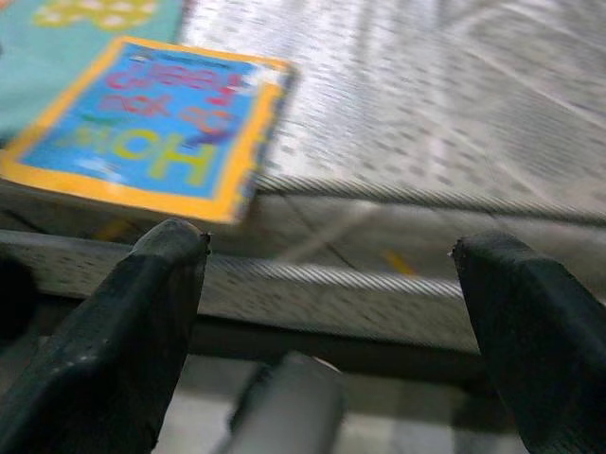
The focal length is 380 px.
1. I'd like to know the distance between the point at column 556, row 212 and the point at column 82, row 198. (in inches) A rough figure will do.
12 inches
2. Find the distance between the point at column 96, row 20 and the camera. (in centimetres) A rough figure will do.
37 centimetres
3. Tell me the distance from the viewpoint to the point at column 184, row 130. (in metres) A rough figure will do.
0.27 metres
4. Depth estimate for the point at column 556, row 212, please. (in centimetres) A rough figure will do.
25 centimetres
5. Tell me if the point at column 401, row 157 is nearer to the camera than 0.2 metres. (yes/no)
no
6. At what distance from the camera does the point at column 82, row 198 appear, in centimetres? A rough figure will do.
24 centimetres
